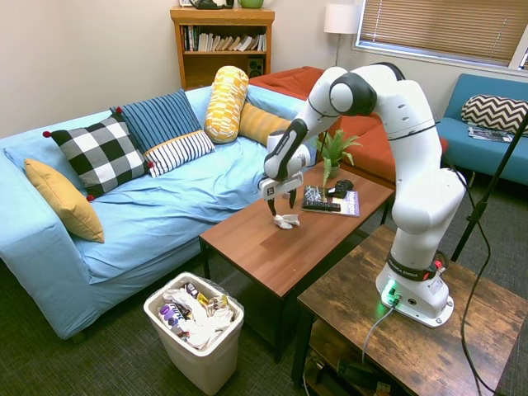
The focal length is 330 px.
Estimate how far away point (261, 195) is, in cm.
125.9
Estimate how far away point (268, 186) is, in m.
1.246
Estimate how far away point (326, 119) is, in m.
0.936
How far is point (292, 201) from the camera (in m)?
1.362
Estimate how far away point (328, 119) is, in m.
0.937
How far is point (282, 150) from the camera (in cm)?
103.4
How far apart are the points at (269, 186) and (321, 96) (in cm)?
44.4
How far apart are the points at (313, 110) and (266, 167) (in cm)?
25.7
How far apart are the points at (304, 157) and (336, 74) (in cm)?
32.8
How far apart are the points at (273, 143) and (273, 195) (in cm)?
21.5
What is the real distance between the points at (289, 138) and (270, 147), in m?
0.193
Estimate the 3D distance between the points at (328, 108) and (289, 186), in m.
0.451
